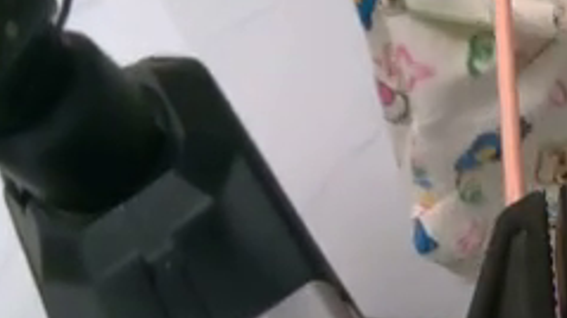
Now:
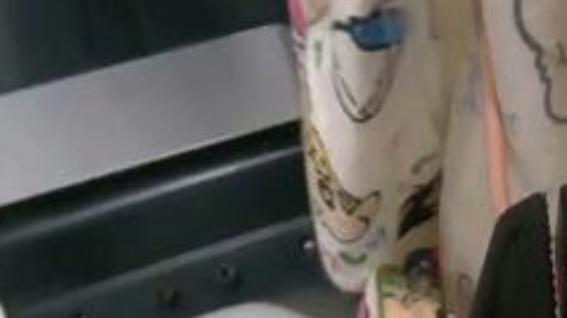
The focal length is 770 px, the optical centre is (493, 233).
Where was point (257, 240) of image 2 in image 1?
out of view
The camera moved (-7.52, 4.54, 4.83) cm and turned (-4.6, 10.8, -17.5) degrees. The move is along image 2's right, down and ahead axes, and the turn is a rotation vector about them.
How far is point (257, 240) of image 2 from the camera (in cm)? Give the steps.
Match in image 1: out of view, so can't triangulate
Depth ≈ 32.8 cm
